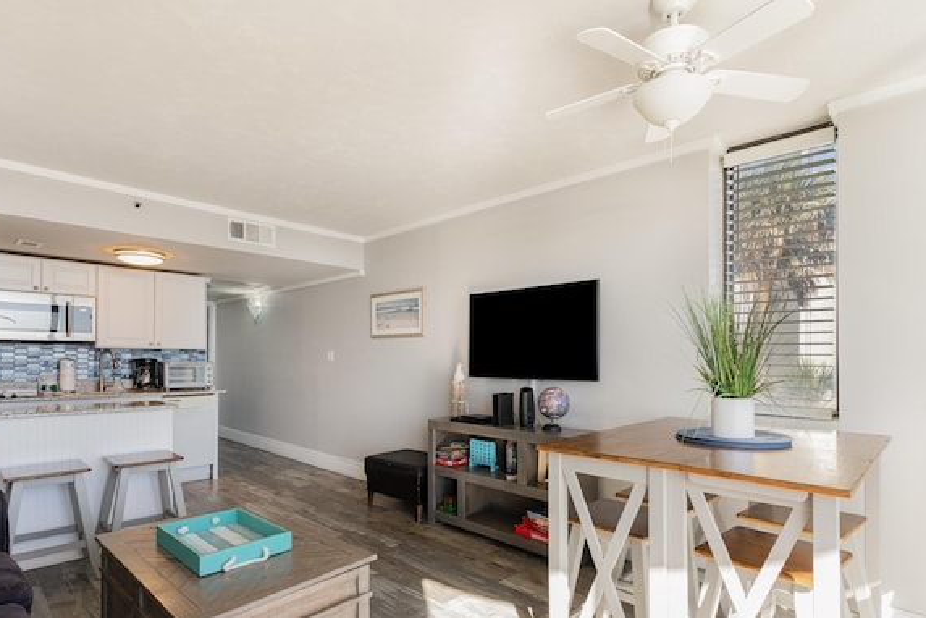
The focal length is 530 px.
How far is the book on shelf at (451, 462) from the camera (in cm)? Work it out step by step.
Opposite edges: (434, 462), (468, 462)
Physical size ≈ 23.6 cm
Size in pixels = 468 − 434 = 34 px
Distance from the camera = focal length × physical size / size in pixels = 530 × 23.6 / 34 = 367.9 cm
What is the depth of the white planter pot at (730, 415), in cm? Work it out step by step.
Opposite edges: (711, 418), (755, 418)
Physical size ≈ 15.3 cm
Size in pixels = 755 − 711 = 44 px
Distance from the camera = focal length × physical size / size in pixels = 530 × 15.3 / 44 = 184.3 cm
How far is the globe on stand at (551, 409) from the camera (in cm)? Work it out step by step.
Opposite edges: (554, 386), (554, 432)
Physical size ≈ 28.3 cm
Size in pixels = 432 − 386 = 46 px
Distance from the camera = focal length × physical size / size in pixels = 530 × 28.3 / 46 = 326.1 cm
